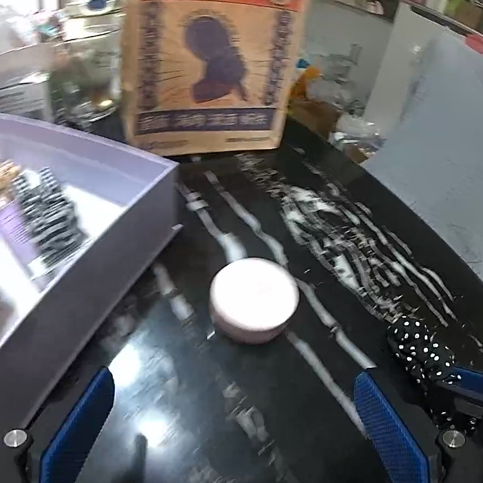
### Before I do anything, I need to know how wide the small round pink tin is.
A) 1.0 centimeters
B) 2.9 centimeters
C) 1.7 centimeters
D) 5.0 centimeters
D

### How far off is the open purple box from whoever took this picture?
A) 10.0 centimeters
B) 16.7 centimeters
B

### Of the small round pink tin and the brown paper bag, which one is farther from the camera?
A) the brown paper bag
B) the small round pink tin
A

